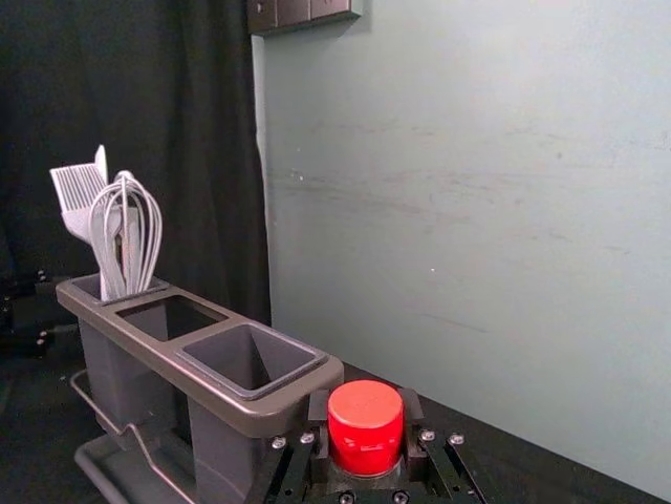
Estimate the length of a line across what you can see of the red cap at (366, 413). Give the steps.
True size ≈ 3.0 cm
Edges: (365, 379), (368, 477)
Apparent size = √((368 − 365)² + (477 − 379)²) = 98 px
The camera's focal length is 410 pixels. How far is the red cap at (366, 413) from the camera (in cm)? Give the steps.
Distance from the camera = focal length × true size ÷ apparent size = 410 × 3.0 ÷ 98 = 12.6 cm
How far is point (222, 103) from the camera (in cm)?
87.0
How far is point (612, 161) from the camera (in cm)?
54.4
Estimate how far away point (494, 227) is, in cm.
66.3
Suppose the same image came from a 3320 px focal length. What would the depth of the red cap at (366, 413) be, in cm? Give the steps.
Distance from the camera = focal length × true size ÷ apparent size = 3320 × 3.0 ÷ 98 = 101.6 cm
